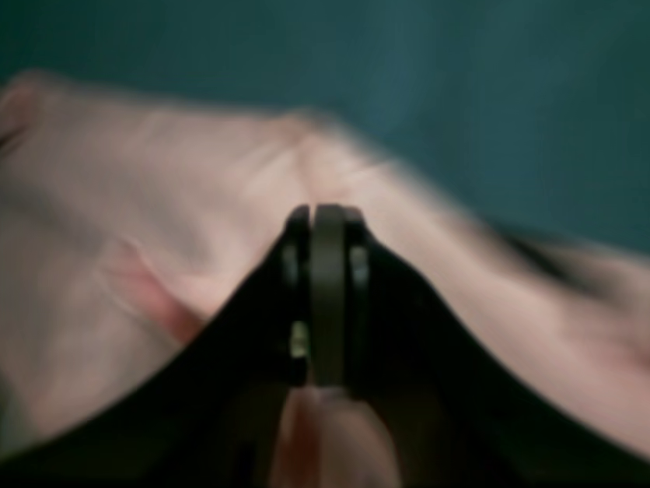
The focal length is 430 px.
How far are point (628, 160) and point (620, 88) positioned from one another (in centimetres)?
2.0

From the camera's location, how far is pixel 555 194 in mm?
114

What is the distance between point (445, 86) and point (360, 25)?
4.7 centimetres

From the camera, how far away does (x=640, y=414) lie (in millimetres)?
93

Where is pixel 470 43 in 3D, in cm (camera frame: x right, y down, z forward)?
(4.6, -6.4, 13.5)

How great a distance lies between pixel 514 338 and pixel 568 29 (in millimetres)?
88

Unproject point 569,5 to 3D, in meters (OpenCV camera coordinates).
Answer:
(0.070, -0.068, 0.120)

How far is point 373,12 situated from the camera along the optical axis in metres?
0.159

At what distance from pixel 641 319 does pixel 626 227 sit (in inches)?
0.90

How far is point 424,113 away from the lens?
140 millimetres

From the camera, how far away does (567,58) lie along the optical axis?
4.67 inches

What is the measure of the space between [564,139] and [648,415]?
0.234ft

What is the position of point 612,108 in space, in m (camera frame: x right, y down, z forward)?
(0.076, -0.036, 0.110)

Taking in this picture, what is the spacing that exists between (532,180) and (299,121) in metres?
0.090

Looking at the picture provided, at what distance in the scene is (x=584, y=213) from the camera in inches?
4.31

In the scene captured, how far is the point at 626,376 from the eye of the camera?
0.096 metres

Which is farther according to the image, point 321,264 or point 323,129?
point 323,129

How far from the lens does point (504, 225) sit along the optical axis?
119mm

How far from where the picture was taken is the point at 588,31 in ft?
0.383

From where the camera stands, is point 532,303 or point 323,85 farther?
point 323,85

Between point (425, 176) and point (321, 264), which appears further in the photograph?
point (425, 176)
